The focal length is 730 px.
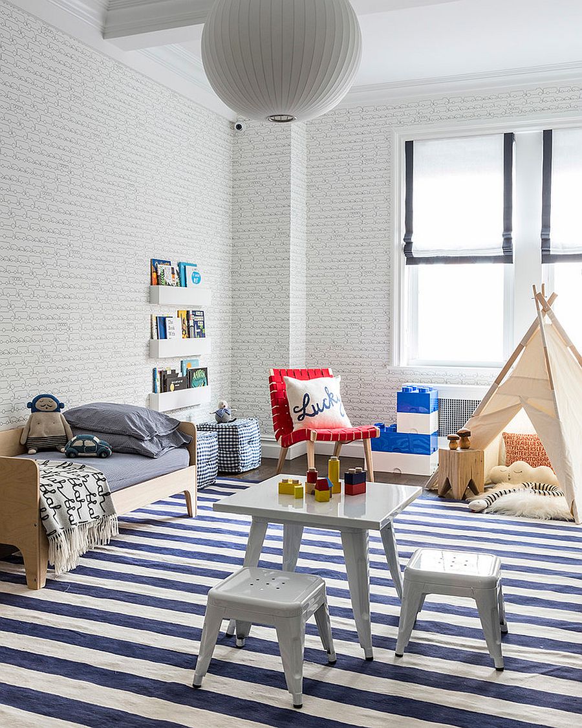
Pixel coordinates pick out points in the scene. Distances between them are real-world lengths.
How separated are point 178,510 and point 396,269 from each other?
288 centimetres

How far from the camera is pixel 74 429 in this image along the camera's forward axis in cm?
419

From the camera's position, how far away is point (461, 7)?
4613mm

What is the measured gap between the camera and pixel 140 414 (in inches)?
167

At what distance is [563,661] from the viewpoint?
97.8 inches

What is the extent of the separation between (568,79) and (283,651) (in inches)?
201

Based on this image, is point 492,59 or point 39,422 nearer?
point 39,422

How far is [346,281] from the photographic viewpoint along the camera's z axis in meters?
6.42

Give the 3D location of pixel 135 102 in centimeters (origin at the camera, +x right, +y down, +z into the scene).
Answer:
(-107, -180, 504)

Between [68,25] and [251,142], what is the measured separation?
2.24 metres

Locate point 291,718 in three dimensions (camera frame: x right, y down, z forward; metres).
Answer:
(0.00, 1.02, 2.12)

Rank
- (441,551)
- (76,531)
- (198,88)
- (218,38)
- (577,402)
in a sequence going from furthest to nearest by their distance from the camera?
(198,88) → (577,402) → (76,531) → (441,551) → (218,38)

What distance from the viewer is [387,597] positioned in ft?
10.1

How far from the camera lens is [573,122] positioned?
566cm

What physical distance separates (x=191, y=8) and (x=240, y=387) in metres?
3.11

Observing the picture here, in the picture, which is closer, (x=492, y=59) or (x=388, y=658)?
(x=388, y=658)

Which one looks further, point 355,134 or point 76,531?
point 355,134

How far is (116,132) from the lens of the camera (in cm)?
484

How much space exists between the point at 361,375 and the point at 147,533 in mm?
2870

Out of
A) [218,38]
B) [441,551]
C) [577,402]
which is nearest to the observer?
[218,38]

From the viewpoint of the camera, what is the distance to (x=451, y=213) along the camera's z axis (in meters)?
6.05

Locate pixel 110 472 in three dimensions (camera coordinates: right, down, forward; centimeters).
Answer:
(-90, 54, 367)

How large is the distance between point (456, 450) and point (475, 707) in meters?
2.77
